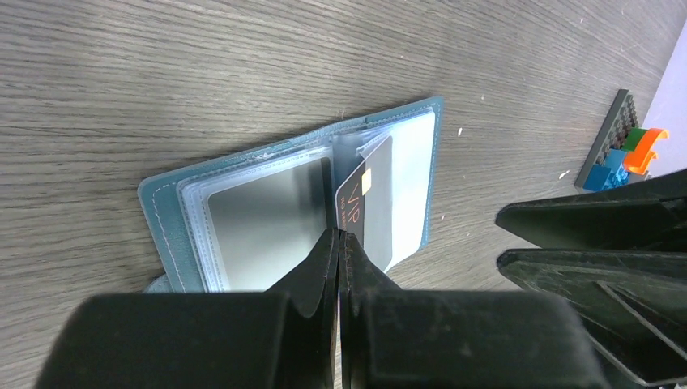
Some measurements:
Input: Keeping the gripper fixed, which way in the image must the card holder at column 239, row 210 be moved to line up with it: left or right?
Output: right
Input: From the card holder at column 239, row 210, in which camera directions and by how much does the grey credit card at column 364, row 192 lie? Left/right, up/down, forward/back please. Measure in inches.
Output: right 2.0 / up 0.3 / forward 0.9
